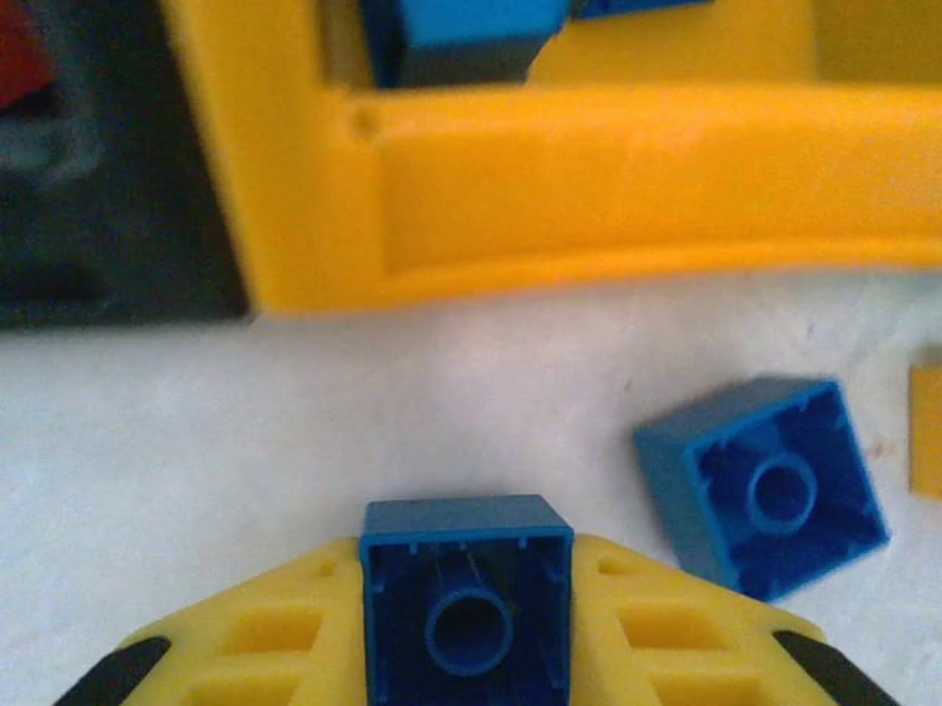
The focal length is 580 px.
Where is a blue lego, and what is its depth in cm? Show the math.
Position in the image: (757, 474)
Edge pixels: (665, 528), (859, 451)
Apparent size = √((859 - 665)² + (528 - 451)²) = 209 px
Physical size ≈ 3.6 cm
Distance from the camera = focal length × physical size / apparent size = 580 × 3.6 / 209 = 10.0 cm
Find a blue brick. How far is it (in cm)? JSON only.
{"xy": [427, 43], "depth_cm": 7.0}
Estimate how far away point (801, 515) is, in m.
0.098
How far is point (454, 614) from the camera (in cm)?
8.7
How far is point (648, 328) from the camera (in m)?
0.116
